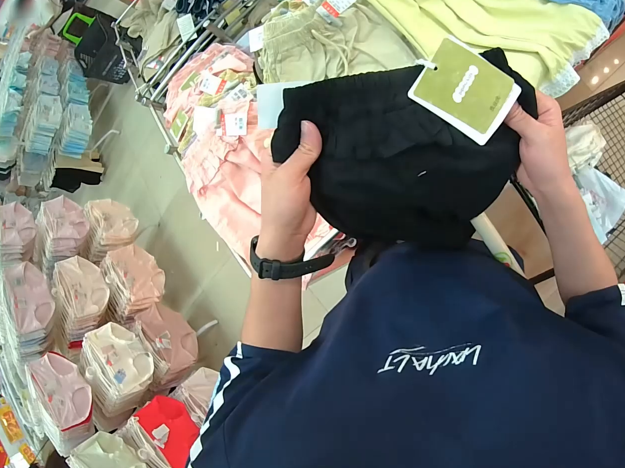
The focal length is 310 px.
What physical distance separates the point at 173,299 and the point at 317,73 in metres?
2.034

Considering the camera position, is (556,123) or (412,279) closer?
(556,123)

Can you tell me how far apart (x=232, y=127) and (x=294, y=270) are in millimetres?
421

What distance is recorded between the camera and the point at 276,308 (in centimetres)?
35.1

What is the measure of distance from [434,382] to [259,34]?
2.481 feet

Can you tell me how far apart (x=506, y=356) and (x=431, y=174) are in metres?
0.172

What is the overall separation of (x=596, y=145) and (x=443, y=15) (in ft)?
2.030

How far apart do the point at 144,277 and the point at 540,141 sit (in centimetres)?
180.0

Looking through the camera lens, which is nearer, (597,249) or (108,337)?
(597,249)

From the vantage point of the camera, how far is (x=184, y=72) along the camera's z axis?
792 millimetres

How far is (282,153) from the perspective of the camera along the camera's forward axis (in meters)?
0.274

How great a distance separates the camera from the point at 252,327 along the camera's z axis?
14.41 inches

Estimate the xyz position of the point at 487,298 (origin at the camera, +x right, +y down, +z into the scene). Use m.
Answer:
(0.198, 0.075, 0.306)

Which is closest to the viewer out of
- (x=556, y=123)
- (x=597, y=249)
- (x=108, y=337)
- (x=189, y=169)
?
(x=556, y=123)

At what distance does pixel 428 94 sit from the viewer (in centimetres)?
20.5

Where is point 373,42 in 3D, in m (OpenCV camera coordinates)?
(0.113, -0.429, 0.578)

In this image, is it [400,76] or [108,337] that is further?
[108,337]

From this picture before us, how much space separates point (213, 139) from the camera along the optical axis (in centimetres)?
63.2

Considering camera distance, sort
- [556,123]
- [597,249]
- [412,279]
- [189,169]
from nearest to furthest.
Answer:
[556,123]
[597,249]
[412,279]
[189,169]

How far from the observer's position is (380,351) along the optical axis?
0.257 meters

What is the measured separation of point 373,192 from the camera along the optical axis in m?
0.275

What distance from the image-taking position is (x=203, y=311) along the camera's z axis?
1.932 m

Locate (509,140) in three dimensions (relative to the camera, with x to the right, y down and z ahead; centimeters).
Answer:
(16.7, -8.5, 21.7)
